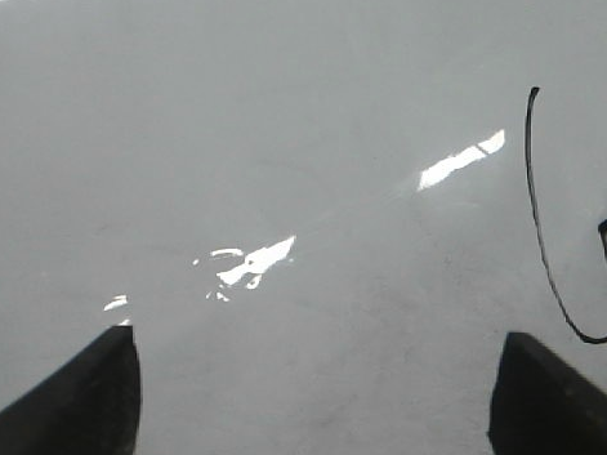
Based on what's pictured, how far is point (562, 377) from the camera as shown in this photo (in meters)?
0.096

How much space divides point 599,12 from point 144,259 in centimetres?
22.1

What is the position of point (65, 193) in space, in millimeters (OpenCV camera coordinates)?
(-73, -10, 196)

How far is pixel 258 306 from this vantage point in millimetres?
215

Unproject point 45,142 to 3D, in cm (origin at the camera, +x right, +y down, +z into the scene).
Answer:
(-7.8, -2.6, 19.4)

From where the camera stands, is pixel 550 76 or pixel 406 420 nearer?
pixel 406 420

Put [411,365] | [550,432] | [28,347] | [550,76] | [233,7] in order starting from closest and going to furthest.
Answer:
[550,432]
[28,347]
[233,7]
[411,365]
[550,76]

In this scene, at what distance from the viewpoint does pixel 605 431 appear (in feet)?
0.268

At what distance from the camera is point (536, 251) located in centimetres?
25.9

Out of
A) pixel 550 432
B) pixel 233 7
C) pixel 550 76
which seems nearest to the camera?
pixel 550 432

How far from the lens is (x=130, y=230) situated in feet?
0.663

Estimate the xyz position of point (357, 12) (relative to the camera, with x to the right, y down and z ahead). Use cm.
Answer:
(2.0, -8.1, 23.4)

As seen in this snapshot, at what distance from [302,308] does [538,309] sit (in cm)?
10.2

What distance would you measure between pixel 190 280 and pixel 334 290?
5.2cm

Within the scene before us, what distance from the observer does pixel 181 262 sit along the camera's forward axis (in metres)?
0.207

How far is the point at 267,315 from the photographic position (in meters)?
0.216

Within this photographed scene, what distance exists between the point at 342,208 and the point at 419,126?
46 mm

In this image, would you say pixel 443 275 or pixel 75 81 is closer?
pixel 75 81

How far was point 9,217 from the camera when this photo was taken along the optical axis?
19.1 centimetres

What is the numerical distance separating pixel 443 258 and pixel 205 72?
0.112 m

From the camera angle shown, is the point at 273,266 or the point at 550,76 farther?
the point at 550,76

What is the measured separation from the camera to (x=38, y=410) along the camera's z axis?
0.084 m

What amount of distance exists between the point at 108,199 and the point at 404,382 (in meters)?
0.123
